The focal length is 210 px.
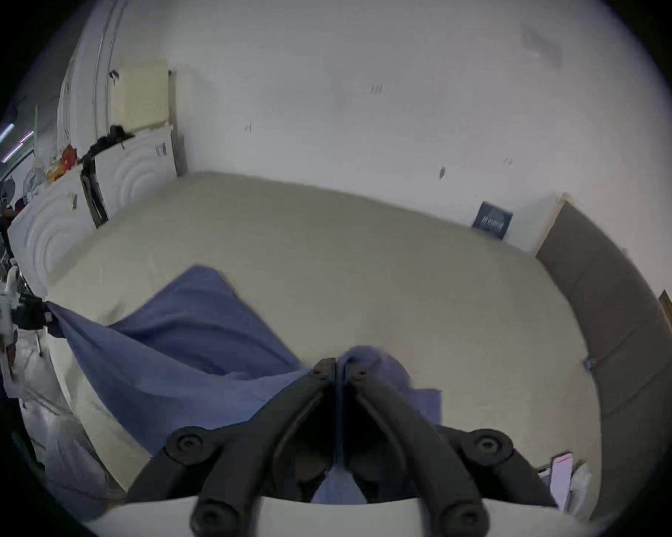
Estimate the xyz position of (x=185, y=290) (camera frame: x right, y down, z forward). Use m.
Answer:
(-0.322, 0.046, 0.373)

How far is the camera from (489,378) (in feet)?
0.95

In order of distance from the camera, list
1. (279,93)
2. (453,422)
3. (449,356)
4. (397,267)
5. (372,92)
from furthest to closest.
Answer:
(279,93)
(372,92)
(397,267)
(449,356)
(453,422)

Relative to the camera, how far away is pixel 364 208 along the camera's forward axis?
788 mm

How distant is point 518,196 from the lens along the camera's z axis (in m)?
0.66

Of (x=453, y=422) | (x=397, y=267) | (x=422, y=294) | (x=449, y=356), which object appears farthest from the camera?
(x=397, y=267)

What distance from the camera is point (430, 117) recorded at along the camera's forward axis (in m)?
0.63

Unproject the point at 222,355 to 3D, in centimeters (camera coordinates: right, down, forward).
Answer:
(-17.7, 13.4, 27.8)

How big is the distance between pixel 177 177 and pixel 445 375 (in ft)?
5.52

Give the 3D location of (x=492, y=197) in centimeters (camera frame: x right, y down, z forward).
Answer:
(68.8, -31.6, 71.7)

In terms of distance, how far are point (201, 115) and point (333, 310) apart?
138.3 centimetres

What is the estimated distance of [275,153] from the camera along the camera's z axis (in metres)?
0.93

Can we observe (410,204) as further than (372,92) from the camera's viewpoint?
Yes

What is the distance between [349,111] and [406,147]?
0.28 meters

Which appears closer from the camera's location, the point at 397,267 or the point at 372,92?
the point at 397,267

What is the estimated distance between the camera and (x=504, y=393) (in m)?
0.26

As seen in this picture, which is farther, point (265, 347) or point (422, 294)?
point (422, 294)

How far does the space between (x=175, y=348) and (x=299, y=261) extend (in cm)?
33.0

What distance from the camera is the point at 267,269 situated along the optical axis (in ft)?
1.54

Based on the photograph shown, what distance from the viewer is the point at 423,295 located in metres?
0.45

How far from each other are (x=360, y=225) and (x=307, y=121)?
0.57 metres

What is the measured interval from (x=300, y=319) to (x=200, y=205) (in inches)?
26.55

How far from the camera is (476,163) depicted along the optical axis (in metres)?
0.67
